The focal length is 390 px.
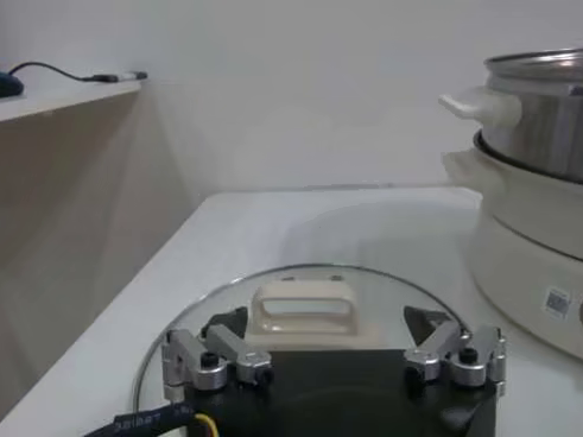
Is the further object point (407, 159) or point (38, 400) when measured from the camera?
point (407, 159)

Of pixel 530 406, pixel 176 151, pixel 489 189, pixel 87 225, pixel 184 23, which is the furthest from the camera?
pixel 87 225

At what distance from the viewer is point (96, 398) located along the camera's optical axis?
0.32m

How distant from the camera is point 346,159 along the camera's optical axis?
68.1 centimetres

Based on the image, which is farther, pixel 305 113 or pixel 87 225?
pixel 87 225

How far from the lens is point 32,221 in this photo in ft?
2.69

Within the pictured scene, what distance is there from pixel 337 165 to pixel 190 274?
0.34 m

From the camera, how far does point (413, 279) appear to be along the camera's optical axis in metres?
0.42

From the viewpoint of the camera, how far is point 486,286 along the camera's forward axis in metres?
0.37

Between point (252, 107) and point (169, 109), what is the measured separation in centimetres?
14.9

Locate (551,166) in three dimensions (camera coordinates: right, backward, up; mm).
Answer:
(185, -268, 37)

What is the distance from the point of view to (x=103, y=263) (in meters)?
0.84

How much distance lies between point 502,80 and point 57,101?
49.6 cm

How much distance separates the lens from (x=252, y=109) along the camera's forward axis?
2.201ft

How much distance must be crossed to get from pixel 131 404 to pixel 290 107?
19.71 inches

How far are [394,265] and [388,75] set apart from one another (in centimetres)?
32.9

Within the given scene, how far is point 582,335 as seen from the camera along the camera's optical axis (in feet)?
0.92

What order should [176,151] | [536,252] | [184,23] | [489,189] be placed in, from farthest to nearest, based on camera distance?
[176,151]
[184,23]
[489,189]
[536,252]

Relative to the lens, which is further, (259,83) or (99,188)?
(99,188)

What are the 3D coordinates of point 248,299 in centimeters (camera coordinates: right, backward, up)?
(-4.5, -41.3, -8.6)

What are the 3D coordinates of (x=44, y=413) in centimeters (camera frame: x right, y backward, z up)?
(-19.3, -30.8, -15.2)

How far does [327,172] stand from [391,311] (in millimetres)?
366

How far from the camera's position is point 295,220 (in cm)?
59.6
